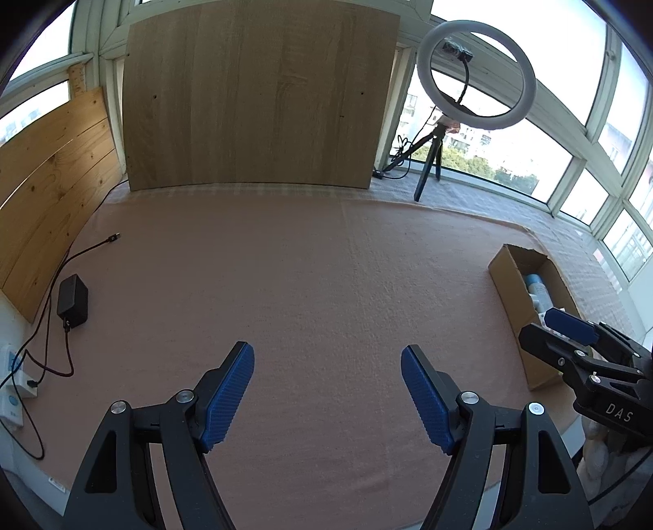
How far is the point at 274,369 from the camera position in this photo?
252 mm

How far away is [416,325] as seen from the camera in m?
0.313

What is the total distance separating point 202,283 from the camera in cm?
30.5

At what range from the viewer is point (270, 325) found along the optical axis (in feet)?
0.934

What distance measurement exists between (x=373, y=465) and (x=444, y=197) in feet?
1.994

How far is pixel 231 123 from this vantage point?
0.386 m

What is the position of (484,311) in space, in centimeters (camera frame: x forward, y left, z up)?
(34.7, -25.4, -5.4)

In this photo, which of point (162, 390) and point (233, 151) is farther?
point (233, 151)

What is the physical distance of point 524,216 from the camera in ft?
2.133

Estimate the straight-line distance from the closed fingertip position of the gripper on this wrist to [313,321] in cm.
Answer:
16.9

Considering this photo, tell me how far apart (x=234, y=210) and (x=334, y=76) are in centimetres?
31.5

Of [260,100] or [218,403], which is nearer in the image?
[218,403]

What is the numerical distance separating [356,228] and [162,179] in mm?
425

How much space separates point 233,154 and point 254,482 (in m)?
0.521

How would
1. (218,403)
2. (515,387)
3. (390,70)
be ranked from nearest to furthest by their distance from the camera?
1. (218,403)
2. (515,387)
3. (390,70)

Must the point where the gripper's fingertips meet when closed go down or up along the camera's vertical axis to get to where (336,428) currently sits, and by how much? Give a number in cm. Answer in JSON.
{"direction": "down", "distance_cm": 11.7}

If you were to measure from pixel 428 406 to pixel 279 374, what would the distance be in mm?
199

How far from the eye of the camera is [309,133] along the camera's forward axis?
42.7 centimetres

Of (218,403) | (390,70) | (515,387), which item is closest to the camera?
(218,403)

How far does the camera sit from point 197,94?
33.1 cm

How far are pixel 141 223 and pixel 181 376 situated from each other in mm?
311

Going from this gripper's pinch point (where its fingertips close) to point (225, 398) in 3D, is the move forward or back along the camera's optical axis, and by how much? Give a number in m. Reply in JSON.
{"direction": "back", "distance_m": 0.054}

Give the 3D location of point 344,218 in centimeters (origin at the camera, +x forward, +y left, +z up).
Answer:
(43.7, -3.0, 10.5)

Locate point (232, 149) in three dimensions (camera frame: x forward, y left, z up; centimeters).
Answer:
(42.1, 18.8, 25.2)

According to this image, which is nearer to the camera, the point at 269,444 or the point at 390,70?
the point at 269,444

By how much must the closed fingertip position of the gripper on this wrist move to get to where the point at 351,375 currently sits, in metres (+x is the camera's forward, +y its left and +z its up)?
(0.129, -0.026, -0.073)

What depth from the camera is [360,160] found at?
0.477m
